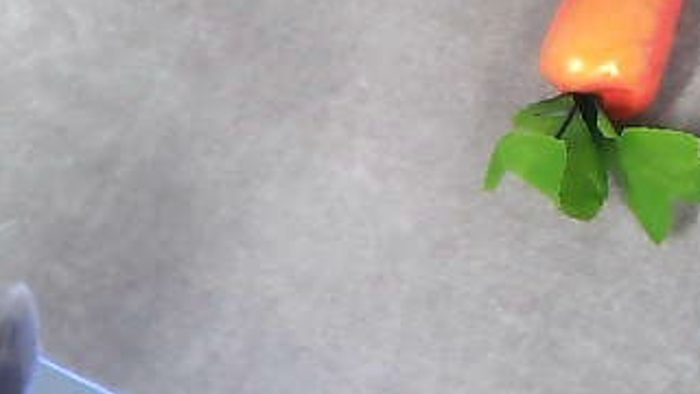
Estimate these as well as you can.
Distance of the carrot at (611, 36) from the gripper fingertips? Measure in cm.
20.4
